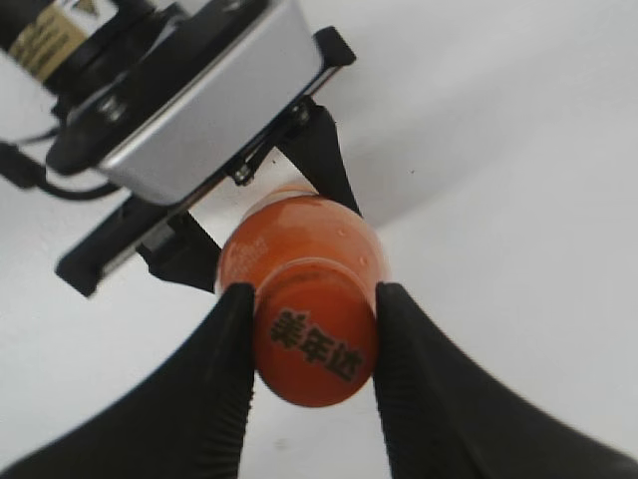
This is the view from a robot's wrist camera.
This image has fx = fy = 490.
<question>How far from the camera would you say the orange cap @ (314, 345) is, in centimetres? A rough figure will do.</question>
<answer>11 cm</answer>
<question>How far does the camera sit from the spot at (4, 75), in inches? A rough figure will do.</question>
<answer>13 in</answer>
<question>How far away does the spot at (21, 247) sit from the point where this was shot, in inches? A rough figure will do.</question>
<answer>14 in</answer>
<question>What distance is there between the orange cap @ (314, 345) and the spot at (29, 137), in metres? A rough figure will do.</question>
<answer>0.32 m</answer>
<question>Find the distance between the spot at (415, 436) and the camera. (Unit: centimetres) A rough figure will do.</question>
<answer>8 cm</answer>
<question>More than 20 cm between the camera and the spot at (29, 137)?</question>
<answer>Yes</answer>
